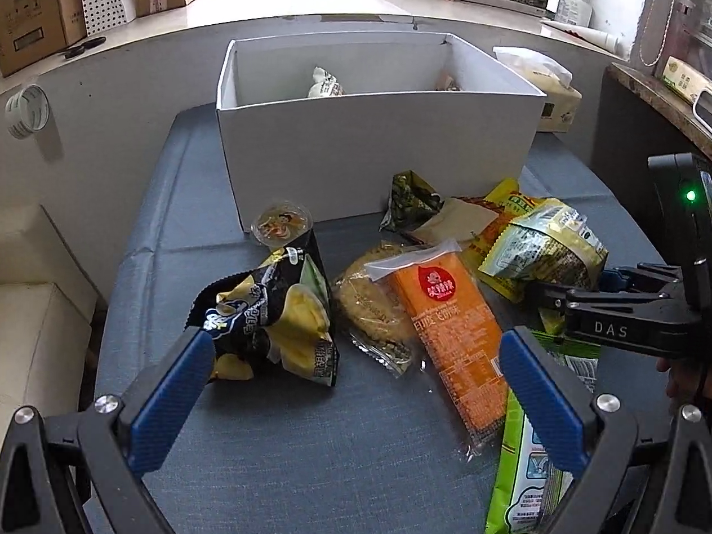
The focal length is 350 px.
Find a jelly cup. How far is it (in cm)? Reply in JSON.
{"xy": [281, 225], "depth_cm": 26.5}
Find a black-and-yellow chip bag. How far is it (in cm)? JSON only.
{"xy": [275, 323], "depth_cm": 18.7}
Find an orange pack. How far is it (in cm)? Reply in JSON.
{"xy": [455, 329], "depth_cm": 21.3}
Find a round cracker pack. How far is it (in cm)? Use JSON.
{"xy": [371, 306], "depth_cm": 23.0}
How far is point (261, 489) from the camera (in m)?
0.155
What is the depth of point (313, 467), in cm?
16.8
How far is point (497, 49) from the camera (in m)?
0.424
